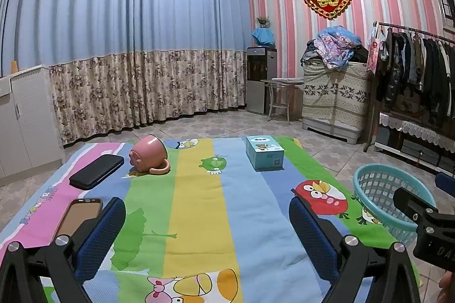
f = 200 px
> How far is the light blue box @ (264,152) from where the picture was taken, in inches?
17 in.
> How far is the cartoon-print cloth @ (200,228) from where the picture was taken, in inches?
11 in.
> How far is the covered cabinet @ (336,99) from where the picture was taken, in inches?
70 in.
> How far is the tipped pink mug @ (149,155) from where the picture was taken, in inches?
18 in.
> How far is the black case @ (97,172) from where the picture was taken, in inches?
17 in.
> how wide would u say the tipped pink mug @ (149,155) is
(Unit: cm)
9 cm.
